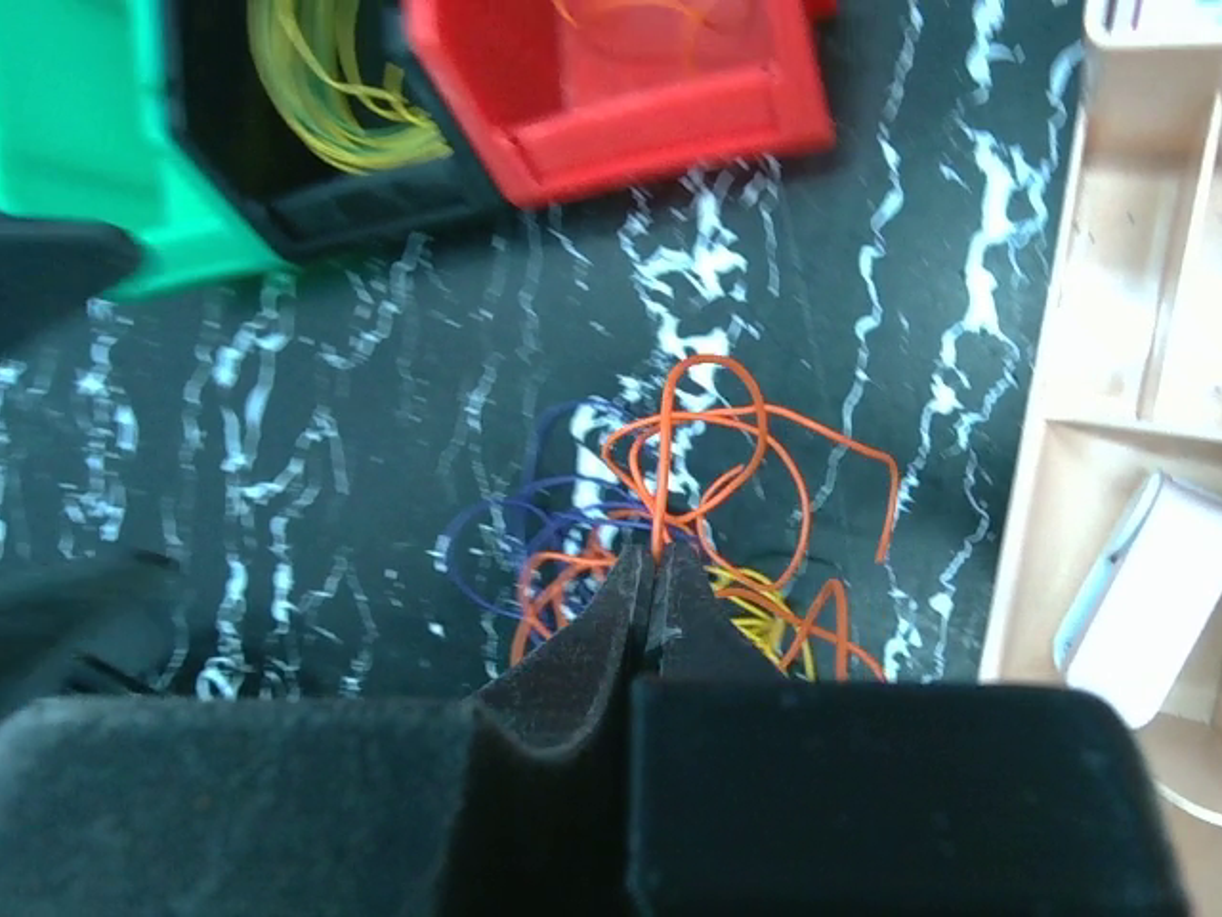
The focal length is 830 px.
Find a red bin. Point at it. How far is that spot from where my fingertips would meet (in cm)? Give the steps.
Where the fingertips would meet: at (656, 565), depth ≈ 14.9 cm
Red bin: at (623, 65), depth ≈ 31.3 cm
Forward = object depth - fingertip depth = 31.3 - 14.9 = 16.4 cm
Right of the fingertips ≈ -2.1 cm
Down from the fingertips ≈ -17.0 cm
Straight-line distance = √(forward² + right² + down²) = √(16.4² + (-2.1)² + (-17.0)²) = 23.7 cm
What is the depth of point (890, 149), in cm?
28.0
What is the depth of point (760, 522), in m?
0.305
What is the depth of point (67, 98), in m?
0.381
